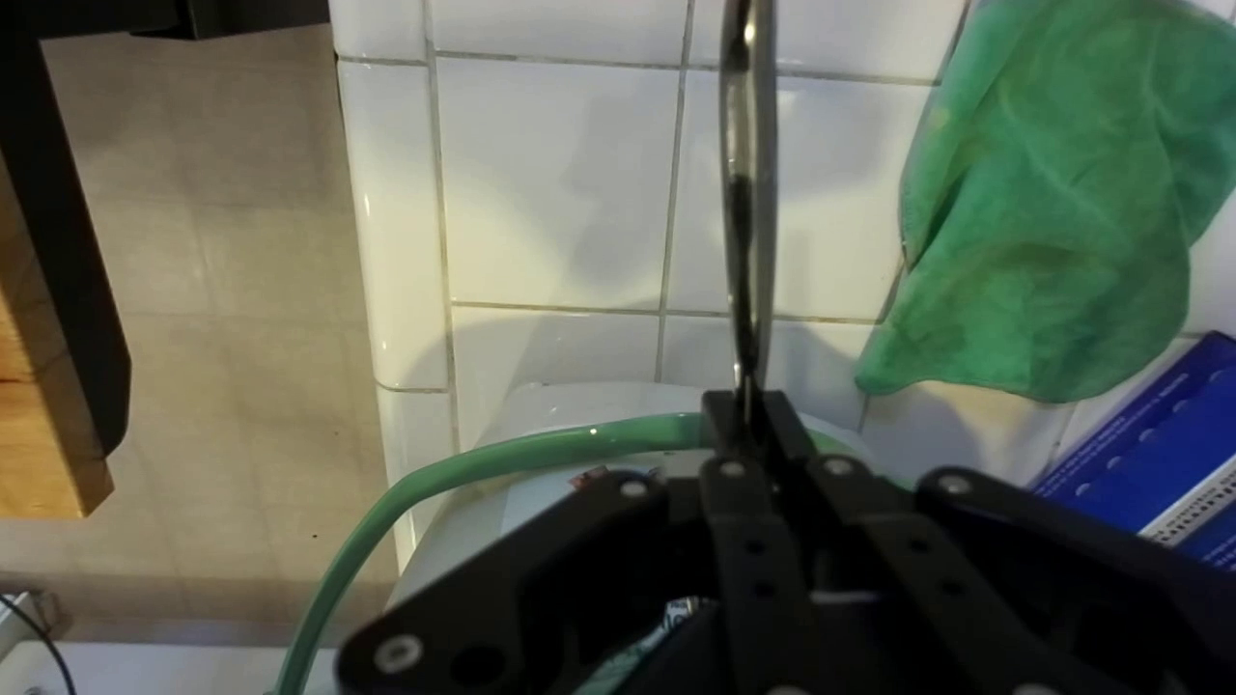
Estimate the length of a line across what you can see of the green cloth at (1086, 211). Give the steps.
True span ≈ 14.0 cm
Edge pixels: (904, 169), (1198, 238)
Span in pixels = √((1198 − 904)² + (238 − 169)²) = 302 px
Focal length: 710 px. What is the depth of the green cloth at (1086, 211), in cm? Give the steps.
Depth = focal length × true span / span in pixels = 710 × 14.0 / 302 = 32.9 cm
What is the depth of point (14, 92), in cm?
37.4
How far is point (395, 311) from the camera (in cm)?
34.3
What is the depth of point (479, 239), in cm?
32.6
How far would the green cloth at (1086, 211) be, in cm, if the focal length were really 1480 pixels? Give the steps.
Depth = focal length × true span / span in pixels = 1480 × 14.0 / 302 = 68.6 cm
